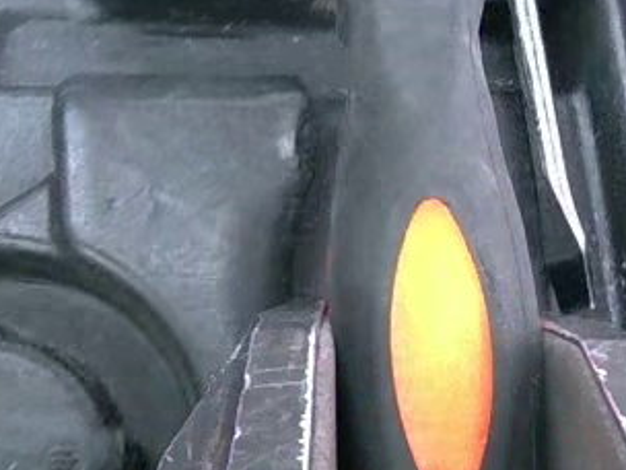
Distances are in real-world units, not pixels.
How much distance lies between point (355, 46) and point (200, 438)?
0.167 ft

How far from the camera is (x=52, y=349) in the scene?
0.345ft

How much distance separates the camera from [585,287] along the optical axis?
12.3 cm

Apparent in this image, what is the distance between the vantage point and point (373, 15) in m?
0.097

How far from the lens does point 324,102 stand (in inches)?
4.74

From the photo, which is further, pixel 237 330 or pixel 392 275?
pixel 237 330

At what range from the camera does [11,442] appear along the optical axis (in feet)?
0.326

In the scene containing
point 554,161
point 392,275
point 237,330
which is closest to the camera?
point 392,275

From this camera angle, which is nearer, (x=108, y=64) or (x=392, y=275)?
(x=392, y=275)

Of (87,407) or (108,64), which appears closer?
(87,407)

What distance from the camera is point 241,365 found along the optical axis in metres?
0.077

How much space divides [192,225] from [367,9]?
0.035 meters

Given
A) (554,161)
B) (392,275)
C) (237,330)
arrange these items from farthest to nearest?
(554,161) → (237,330) → (392,275)

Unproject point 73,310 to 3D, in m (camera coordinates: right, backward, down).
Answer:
(-0.030, -0.106, 0.010)

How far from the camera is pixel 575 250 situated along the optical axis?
123mm

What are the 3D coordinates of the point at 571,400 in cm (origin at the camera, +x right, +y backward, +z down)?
(2.4, -7.5, 1.5)

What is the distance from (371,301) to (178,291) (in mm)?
31

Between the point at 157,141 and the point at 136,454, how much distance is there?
0.041 m

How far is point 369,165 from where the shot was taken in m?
0.090

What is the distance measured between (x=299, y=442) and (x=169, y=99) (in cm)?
6.5

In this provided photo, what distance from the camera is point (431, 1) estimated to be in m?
0.097

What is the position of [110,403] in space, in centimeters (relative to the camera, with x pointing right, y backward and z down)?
(-2.5, -10.4, 2.1)

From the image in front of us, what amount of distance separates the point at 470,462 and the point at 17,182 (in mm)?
71
